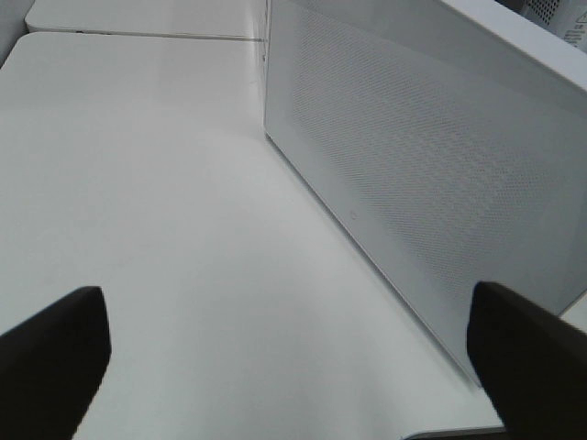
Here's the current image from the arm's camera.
How far away does the spot at pixel x=488, y=384 sit from the point where this was shot? I need it in inches. Round it. Number only.
4
camera distance: the spot at pixel x=320, y=139 less than the spot at pixel x=61, y=358? Yes or no?
No
Of the spot at pixel x=168, y=343 and the spot at pixel x=28, y=113, which sits deeper in the scene?
spot at pixel x=28, y=113
Could you estimate how far the spot at pixel x=170, y=60 is from the camera? I need it in inches. Round it. Number only.
25
Between the spot at pixel x=488, y=384 and the spot at pixel x=28, y=113, what's the distance? I need it in inches. Round it. Number only.
23
Straight-line distance, the spot at pixel x=149, y=167 to the spot at pixel x=61, y=358? I need it in inches. Round it. Number only.
17
depth from camera for the spot at pixel x=149, y=167
I need it in inches. Round it. Number only.
20
